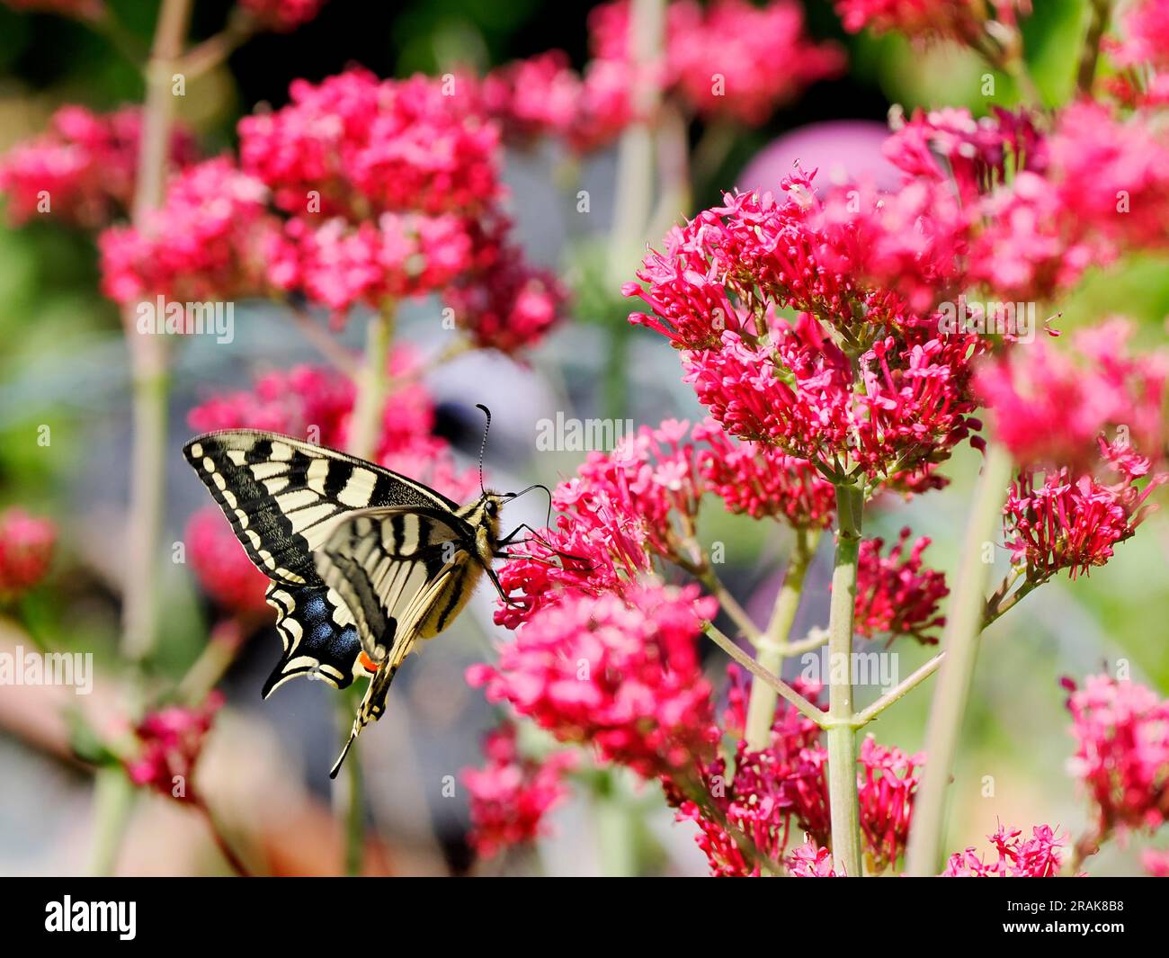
What's the camera depth reading for the red valerian flower seen at x=836, y=330? Report lengths in inches.
Answer:
~8.3 inches.
How far off is the pink flower cluster seen at x=350, y=212 from whoever took this picture? Report lengths in inches.
Answer:
~12.0 inches.
depth of the butterfly seen at x=351, y=553
Report lengths in inches.
Answer:
~9.7 inches.
